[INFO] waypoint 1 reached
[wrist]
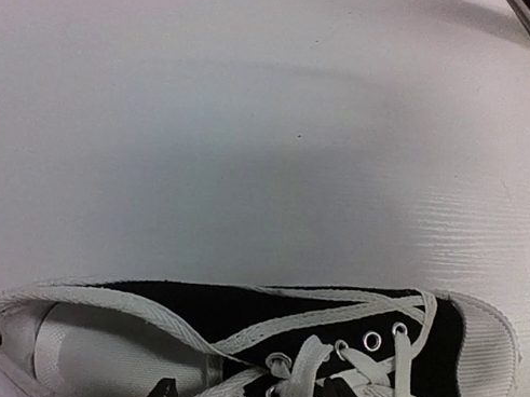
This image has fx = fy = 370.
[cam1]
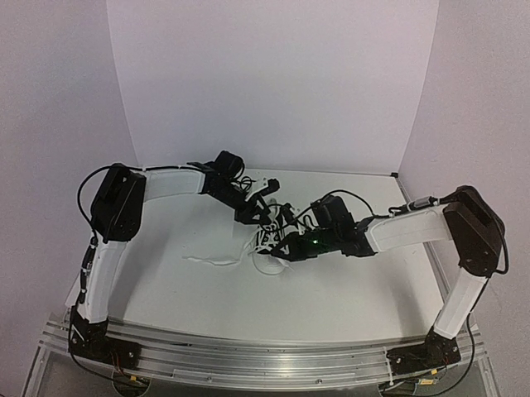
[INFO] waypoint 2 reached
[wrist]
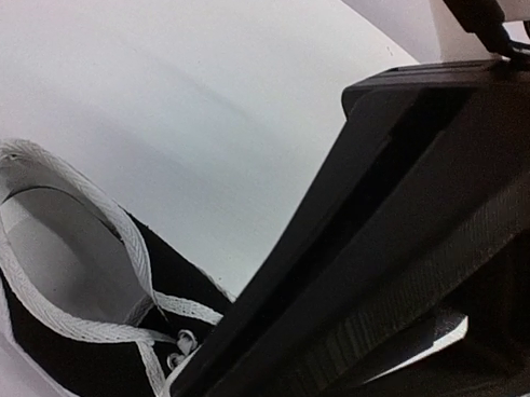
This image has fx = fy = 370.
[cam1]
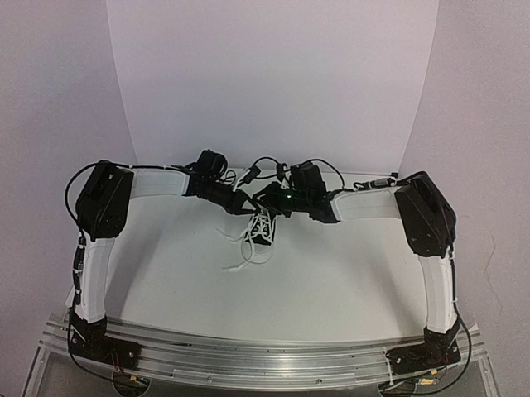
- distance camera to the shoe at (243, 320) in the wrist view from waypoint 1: 11.9 cm.
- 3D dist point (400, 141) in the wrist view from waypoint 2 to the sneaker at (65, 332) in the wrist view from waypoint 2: 11.5 cm.
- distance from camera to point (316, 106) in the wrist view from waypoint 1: 25.8 cm.
